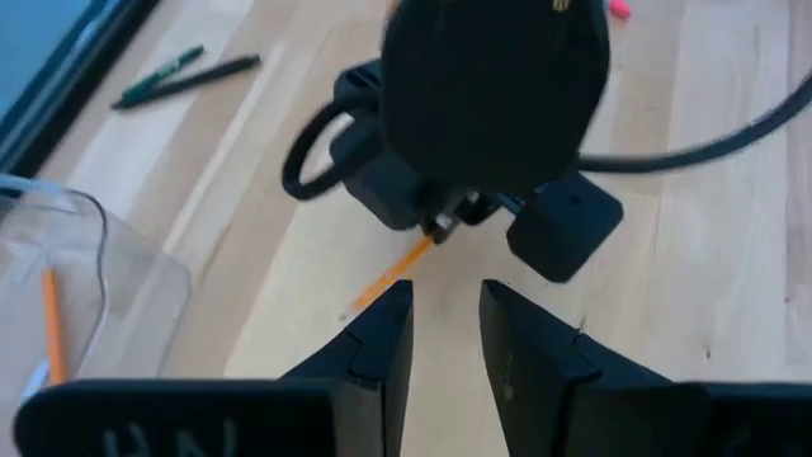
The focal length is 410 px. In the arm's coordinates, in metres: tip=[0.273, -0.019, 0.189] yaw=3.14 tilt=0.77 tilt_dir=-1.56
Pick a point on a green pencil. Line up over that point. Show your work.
Green pencil: at (184, 59)
Going straight down, the gripper lands at: (427, 375)
Offset right in the image ≈ -0.235 m
Offset up in the image ≈ 0.295 m
Image right, in the arm's axes = (cos(yaw), sin(yaw)) = (cos(3.14), sin(3.14)) = (-1.000, 0.002)
Image up, in the arm's axes = (-sin(yaw), cos(yaw)) = (-0.002, -1.000)
Move = offset right × image right + offset up × image up = -0.235 × (-1.000, 0.002) + 0.295 × (-0.002, -1.000) = (0.234, -0.295) m
New position = tip + move = (0.273, -0.019) + (0.234, -0.295) = (0.507, -0.314) m
Length of the move = √(0.234² + (-0.295)²) = 0.377 m
Lined up before the move (within 0.02 m)? 0.377 ≥ 0.02, so no
